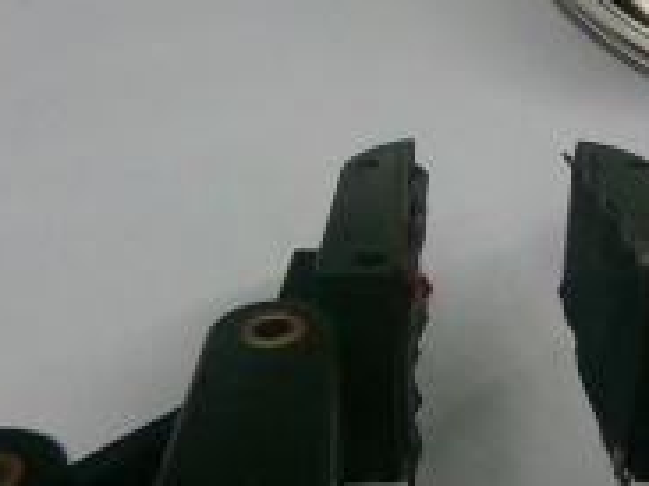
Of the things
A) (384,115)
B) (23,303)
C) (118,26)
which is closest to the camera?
(23,303)

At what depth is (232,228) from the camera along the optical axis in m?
0.142

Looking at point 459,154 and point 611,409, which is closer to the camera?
point 611,409

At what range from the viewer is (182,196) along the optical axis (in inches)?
5.80

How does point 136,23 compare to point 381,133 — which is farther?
point 136,23

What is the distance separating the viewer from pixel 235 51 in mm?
172

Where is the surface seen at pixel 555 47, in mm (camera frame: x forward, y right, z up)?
(167, 52, 44)

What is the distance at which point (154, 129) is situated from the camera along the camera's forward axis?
158 mm

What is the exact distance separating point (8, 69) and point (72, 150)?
0.031 metres

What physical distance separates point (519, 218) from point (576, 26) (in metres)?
0.061

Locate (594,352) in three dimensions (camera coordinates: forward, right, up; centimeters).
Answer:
(8.3, 3.0, -1.2)

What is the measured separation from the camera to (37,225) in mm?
145

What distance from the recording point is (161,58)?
17.2cm

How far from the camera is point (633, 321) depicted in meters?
0.072

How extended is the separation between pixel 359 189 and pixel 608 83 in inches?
3.80

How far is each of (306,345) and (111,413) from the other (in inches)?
2.49

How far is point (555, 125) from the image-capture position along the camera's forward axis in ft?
0.499

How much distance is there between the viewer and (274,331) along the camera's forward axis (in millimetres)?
72

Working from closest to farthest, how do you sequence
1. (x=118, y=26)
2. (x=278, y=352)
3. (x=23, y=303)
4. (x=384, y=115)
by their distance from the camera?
1. (x=278, y=352)
2. (x=23, y=303)
3. (x=384, y=115)
4. (x=118, y=26)

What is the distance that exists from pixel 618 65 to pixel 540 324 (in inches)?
2.79

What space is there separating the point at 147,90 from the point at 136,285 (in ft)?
0.163

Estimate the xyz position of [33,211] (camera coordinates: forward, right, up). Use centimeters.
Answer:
(14.7, -5.2, 0.6)

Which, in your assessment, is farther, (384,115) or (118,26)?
(118,26)
